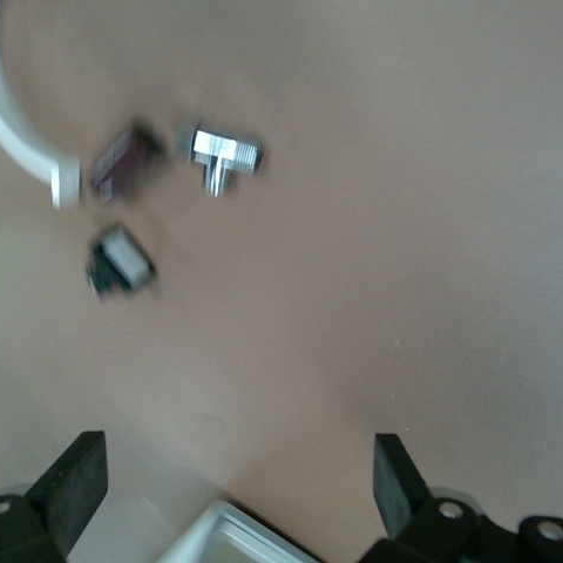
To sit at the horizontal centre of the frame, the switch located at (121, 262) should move right.
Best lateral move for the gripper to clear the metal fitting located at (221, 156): right.
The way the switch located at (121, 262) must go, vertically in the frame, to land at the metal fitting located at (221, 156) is up.
